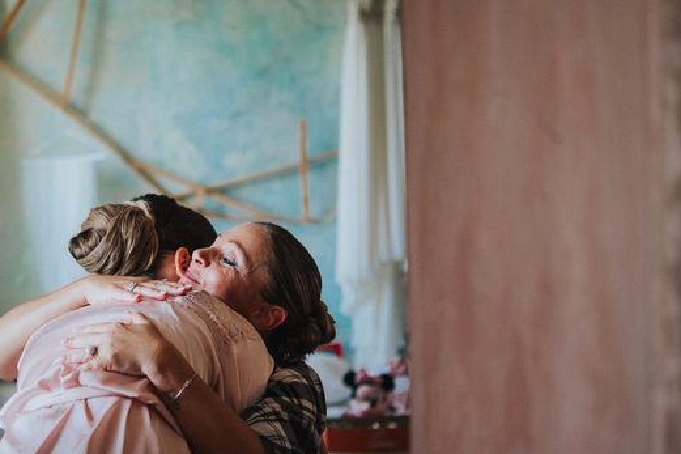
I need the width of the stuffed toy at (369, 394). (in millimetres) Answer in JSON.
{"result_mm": 100}
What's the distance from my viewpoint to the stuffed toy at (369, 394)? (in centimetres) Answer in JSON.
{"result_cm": 345.7}
